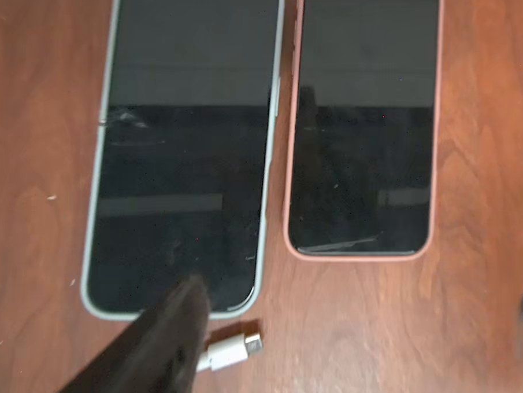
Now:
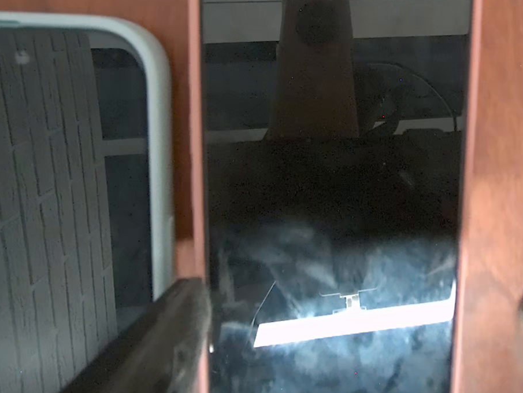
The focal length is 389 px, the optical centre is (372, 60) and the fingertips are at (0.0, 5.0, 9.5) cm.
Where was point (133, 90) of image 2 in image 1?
[271, 5]
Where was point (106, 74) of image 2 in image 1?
out of view
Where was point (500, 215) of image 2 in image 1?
[458, 105]
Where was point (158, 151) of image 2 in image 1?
[279, 41]
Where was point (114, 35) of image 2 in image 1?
out of view
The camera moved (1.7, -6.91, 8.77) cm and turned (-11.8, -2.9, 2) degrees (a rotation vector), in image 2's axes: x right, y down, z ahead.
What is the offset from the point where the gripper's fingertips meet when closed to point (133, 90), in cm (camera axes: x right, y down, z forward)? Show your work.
In image 1: (271, 5)
Lens distortion: small
Without the rotation = (271, 5) rotated by (11.8, 2.9, -2) degrees = (284, -76)
Disparity in y = -76 − 90 = -166 px
Pixels from centre = -76 − 60 = -136 px
Depth = (focal length × move down − pixels from centre × move ahead) ÷ disparity = (389 × (-6.91) − (-136) × 8.77) ÷ (-166) = (-2687.99 − (-1192.72)) ÷ (-166) = -1495.27 ÷ (-166) = 9.0 cm
Right of the camera = (x − centre x) × depth ÷ focal length = (133 − 372) × 9.0 ÷ 389 = -5.5 cm
Down from the camera = (y − centre y) × depth ÷ focal length = (90 − 60) × 9.0 ÷ 389 = 0.7 cm
From the fingertips = (right, down, depth) − fingertips = (-5.5, 0.7, 9.0) − (0.0, 5.0, 9.5) = (-5.5, -4.3, -0.5) cm
If I closed now, would that point be between the fingertips? no
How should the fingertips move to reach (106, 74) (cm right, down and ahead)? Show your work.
In image 1: out of view, so can't triangulate
Depth ≈ 9.9 cm
Right of the camera = (x − centre x) × depth ÷ focal length = (106 − 372) × 9.9 ÷ 389 = -6.8 cm
Down from the camera = (y − centre y) × depth ÷ focal length = (74 − 60) × 9.9 ÷ 389 = 0.4 cm
From the fingertips = (right, down, depth) − fingertips = (-6.8, 0.4, 9.9) − (0.0, 5.0, 9.5) = (-6.8, -4.6, 0.4) cm
If I closed now, would that point be between the fingertips? no
